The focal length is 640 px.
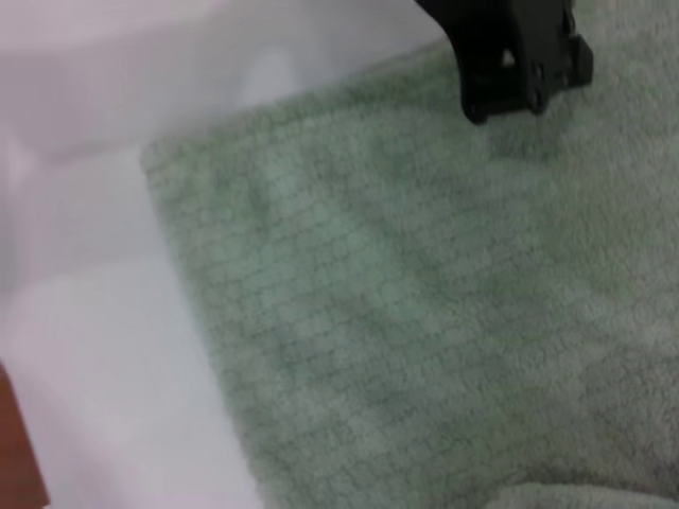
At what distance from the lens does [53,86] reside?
1.004 ft

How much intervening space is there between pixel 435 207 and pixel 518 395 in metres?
0.083

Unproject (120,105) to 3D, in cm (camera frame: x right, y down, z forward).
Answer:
(-10.5, -7.0, 30.0)

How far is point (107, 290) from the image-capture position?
0.903 feet

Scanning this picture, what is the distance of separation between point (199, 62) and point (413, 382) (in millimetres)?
177

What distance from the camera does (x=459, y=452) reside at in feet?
0.802

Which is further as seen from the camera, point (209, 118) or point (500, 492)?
point (209, 118)

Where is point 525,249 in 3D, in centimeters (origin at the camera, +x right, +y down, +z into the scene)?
(7.3, -0.3, 26.5)

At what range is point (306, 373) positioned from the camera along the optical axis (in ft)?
0.836

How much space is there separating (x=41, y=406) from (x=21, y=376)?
0.052 ft

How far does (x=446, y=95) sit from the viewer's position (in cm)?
28.6

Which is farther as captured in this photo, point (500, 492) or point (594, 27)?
point (594, 27)

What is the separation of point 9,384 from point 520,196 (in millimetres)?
226

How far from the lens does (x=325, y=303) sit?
10.33 inches

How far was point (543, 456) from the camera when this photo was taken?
0.242m

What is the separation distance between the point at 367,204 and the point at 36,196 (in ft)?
0.488

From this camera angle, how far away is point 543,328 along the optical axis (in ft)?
0.836

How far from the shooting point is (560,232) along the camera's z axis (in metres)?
0.266

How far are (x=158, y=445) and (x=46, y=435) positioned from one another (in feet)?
0.154

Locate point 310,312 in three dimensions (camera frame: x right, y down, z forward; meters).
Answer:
(-0.015, 0.023, 0.262)
